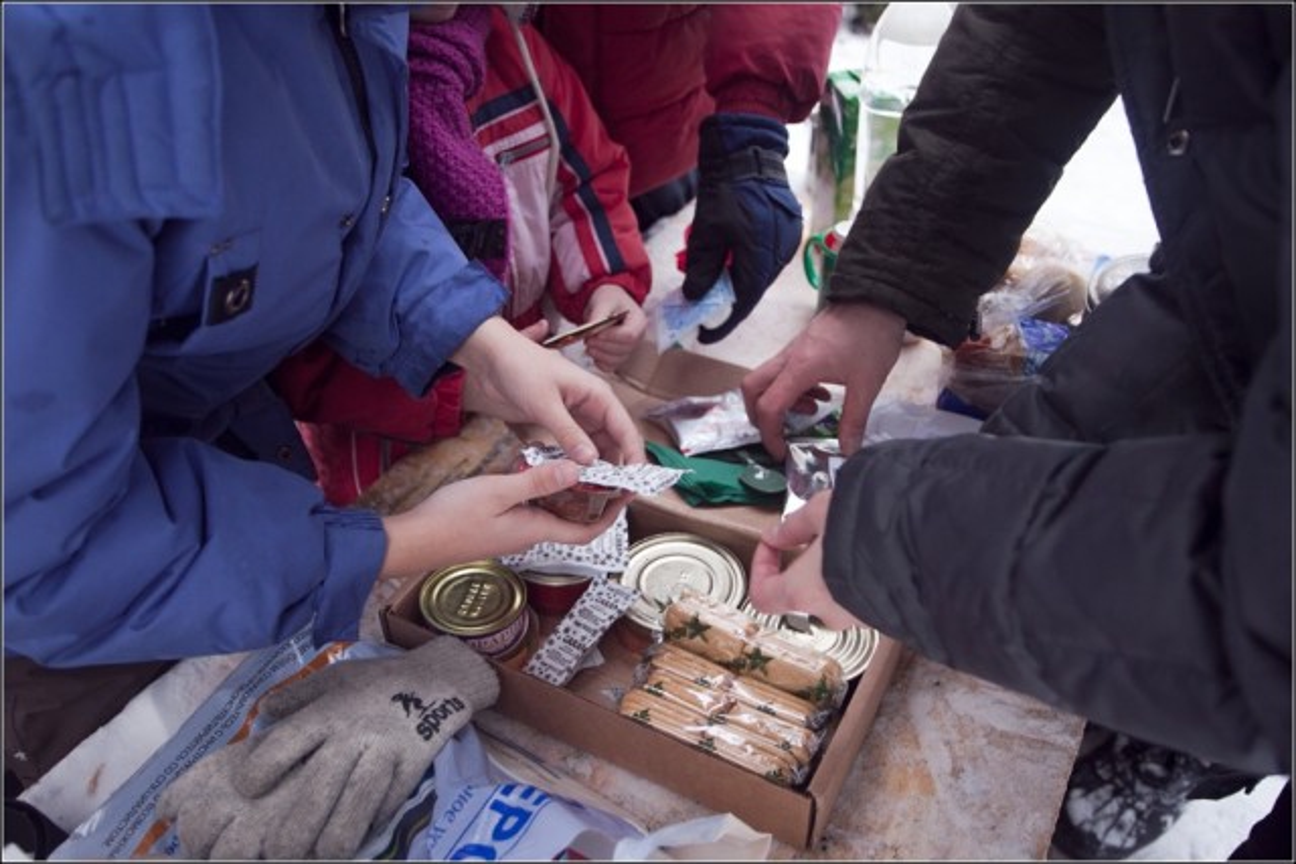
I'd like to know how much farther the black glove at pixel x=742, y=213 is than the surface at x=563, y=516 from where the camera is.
11.2 inches.
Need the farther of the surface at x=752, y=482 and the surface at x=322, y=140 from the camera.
The surface at x=752, y=482.
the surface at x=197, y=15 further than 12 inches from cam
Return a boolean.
True
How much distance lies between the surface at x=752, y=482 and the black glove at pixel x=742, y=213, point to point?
11.6 inches.
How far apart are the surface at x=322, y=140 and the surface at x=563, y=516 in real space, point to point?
12.8 inches.
